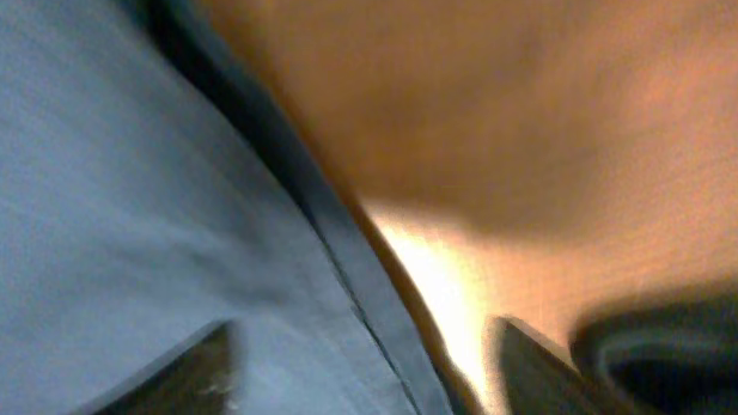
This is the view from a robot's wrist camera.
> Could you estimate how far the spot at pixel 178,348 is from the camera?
About 5.5 inches.
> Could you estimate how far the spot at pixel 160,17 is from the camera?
About 4.5 inches.
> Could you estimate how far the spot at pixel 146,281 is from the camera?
About 5.2 inches.
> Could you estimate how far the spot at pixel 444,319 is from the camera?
About 5.2 inches.
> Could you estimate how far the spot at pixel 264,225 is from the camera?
About 4.9 inches.
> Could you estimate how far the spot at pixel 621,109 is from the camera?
About 4.5 inches.
